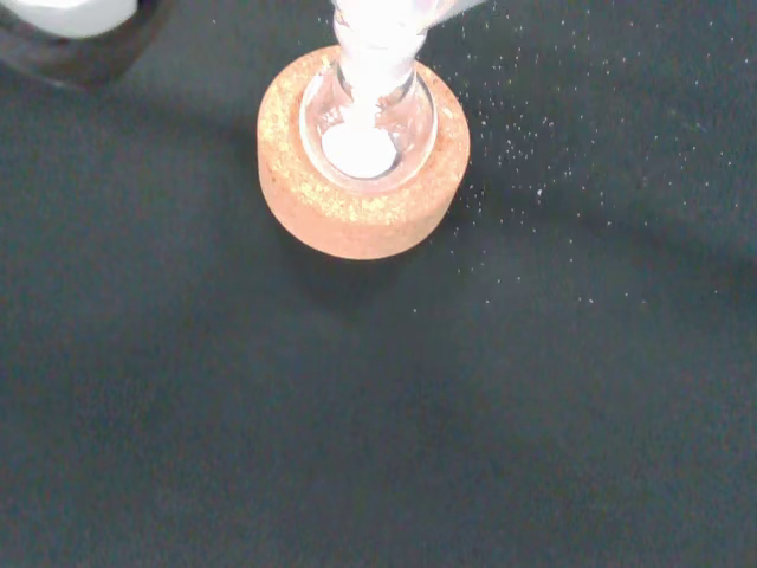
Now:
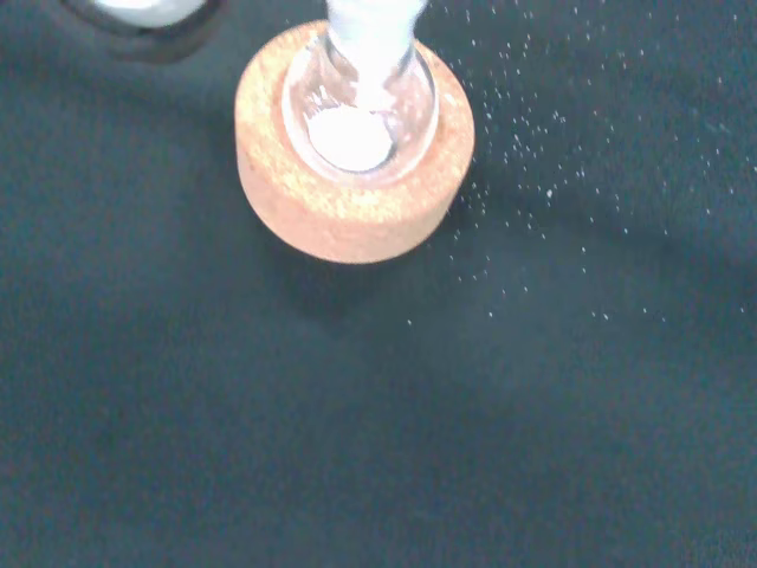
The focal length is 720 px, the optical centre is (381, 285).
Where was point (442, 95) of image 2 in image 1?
[441, 109]
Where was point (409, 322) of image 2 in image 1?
[415, 311]
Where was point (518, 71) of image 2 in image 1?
[510, 81]
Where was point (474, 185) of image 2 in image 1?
[472, 186]
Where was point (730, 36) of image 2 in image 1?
[707, 40]
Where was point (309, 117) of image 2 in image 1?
[322, 133]
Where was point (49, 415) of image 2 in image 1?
[105, 398]
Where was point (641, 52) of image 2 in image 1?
[623, 59]
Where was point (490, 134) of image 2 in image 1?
[485, 139]
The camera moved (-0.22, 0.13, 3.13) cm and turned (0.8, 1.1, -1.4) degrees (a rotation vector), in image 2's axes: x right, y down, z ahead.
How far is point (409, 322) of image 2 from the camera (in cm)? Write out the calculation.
In image 1: (415, 311)
Lens distortion: small
Without the rotation = (415, 311) rotated by (-0.8, -1.1, 1.4) degrees = (400, 322)
Disparity in x = 400 - 409 = -9 px, too small to triangulate
Depth by eye: about 24.4 cm
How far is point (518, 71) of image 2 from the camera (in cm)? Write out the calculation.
In image 1: (510, 81)
Lens distortion: small
Without the rotation = (510, 81) rotated by (-0.8, -1.1, 1.4) degrees = (500, 95)
Disparity in y = 95 - 71 = 24 px
Pixels from centre = 95 - 285 = -190 px
Depth = (focal length * move down - pixels from centre * move ahead) / disparity = (720 * 0.13 - (-190) * 3.13) / 24 = (93.6 - (-594.7)) / 24 = 688.3 / 24 = 28.7 cm
